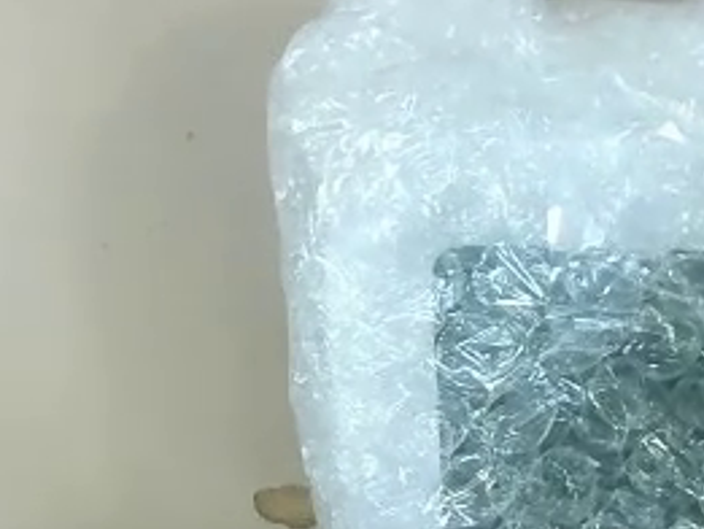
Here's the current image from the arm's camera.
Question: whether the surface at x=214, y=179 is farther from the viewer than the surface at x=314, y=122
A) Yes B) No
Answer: A)

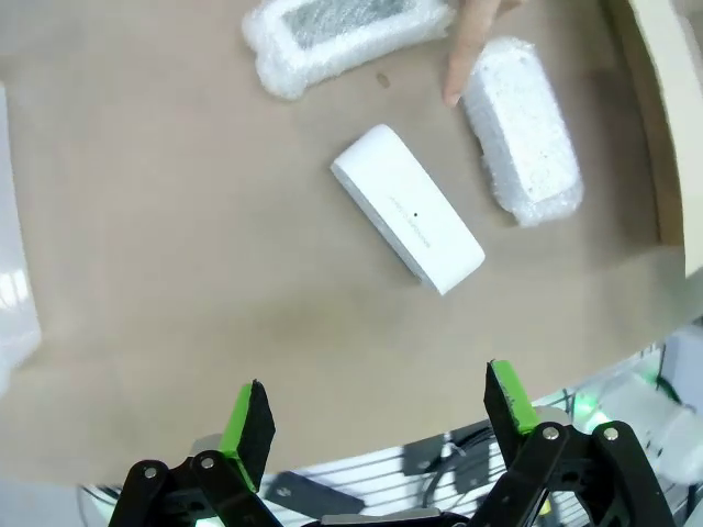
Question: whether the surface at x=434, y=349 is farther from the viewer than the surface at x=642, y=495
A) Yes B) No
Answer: A)

